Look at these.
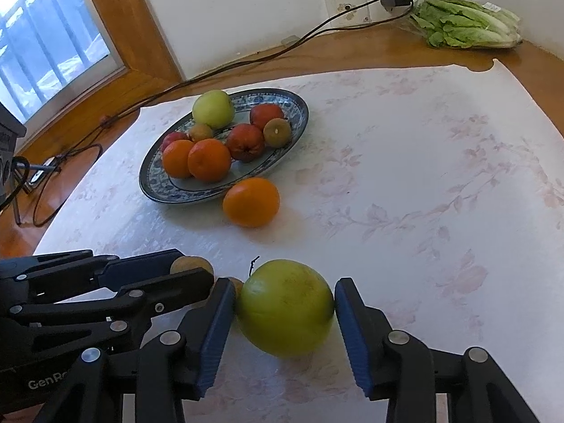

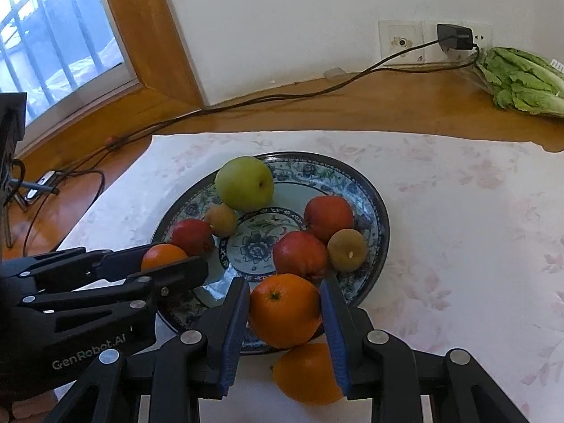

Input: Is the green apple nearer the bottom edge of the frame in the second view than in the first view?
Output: No.
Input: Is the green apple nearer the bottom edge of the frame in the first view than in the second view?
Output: Yes.
